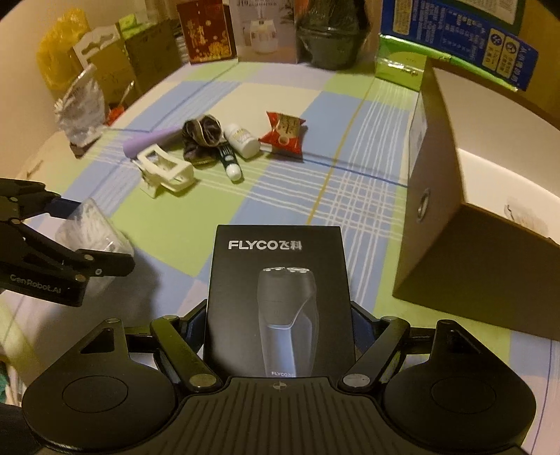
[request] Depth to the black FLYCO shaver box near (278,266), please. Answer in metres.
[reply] 0.132 metres
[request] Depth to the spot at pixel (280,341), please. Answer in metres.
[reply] 0.113 metres
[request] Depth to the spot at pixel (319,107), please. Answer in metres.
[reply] 0.343 metres
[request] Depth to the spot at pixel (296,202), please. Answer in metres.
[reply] 0.254 metres
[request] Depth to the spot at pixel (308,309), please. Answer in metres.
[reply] 0.120 metres
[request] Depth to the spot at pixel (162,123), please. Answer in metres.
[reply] 0.361 metres
